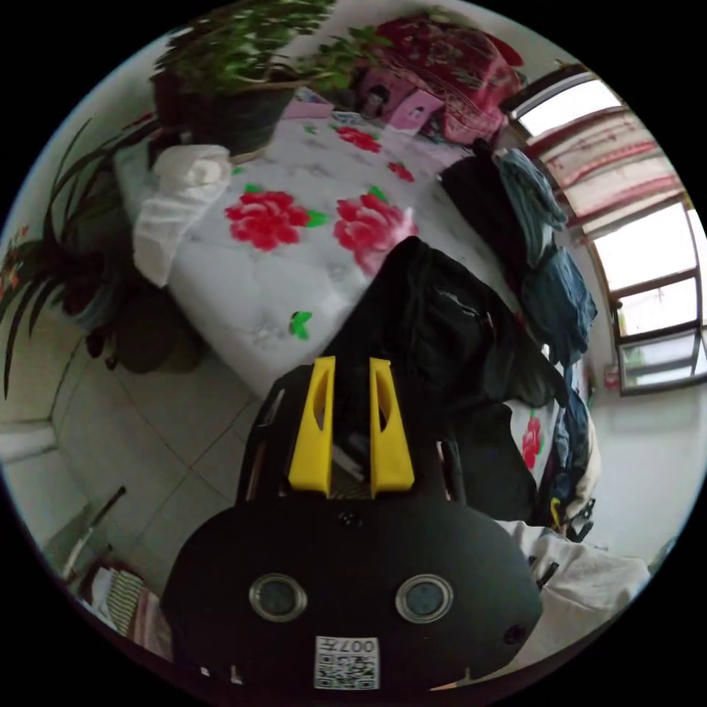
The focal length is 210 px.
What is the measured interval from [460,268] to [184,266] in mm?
520

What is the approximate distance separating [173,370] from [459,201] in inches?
52.66

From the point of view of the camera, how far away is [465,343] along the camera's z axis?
1.244ft

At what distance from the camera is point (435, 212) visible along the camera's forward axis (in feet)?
1.525

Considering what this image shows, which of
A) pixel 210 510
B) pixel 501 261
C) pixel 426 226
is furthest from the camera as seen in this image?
pixel 210 510

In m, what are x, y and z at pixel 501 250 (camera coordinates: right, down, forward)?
(0.500, -0.371, 0.548)

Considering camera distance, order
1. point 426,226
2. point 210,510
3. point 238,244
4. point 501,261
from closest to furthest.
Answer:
1. point 238,244
2. point 426,226
3. point 501,261
4. point 210,510

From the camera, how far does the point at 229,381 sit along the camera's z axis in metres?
0.989

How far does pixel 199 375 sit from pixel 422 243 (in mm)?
1177

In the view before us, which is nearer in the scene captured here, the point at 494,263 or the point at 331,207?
the point at 331,207

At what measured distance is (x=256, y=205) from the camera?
26.9 cm

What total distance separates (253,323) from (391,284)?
0.229m

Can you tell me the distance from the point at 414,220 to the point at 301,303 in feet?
1.171

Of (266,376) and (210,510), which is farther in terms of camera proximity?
(210,510)

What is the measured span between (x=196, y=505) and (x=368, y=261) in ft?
4.820

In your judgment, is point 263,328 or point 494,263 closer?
point 263,328

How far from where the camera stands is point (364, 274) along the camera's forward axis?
33.7cm

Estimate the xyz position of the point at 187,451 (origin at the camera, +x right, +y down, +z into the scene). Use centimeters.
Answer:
(-93.2, 50.7, 83.8)

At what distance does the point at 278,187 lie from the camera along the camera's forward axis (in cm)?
29.0

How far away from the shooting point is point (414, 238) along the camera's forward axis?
0.364m

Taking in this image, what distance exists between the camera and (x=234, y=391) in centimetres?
99.2

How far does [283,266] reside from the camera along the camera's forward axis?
0.913 feet

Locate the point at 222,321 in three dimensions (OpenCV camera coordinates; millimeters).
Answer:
(-183, -50, 243)
